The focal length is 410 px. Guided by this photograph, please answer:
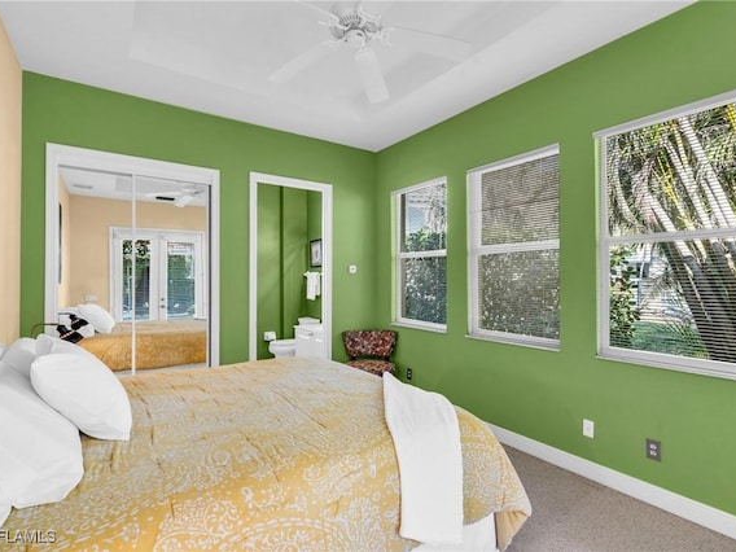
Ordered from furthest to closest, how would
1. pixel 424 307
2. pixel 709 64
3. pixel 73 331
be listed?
pixel 424 307 > pixel 73 331 > pixel 709 64

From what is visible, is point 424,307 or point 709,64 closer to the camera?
point 709,64

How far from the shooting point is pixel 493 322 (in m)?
3.42

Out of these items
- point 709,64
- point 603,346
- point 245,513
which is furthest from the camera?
point 603,346

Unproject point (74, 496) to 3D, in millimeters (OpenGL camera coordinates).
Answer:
(-804, -606, -1148)

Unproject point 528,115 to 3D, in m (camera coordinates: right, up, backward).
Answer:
(1.20, 1.20, -3.03)

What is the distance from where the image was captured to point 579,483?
8.29ft

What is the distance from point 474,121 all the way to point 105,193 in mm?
3090

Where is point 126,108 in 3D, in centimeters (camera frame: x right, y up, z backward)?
(-193, 134, -334)

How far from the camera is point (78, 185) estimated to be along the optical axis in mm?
3229

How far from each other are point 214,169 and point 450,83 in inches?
84.7

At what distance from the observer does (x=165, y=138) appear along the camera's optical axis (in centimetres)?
349

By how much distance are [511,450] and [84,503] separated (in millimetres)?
2784

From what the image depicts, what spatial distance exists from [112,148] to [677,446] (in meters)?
4.32

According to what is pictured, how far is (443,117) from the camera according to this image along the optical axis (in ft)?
12.2

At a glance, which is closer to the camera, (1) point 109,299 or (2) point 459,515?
(2) point 459,515

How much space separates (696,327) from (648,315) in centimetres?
24

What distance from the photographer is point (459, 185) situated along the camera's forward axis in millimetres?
3632

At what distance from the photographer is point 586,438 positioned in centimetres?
263

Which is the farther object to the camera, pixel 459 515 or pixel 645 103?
pixel 645 103

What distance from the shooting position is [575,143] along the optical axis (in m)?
2.71

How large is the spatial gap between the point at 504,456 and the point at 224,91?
3.20 m

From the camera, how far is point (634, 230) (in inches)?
96.3
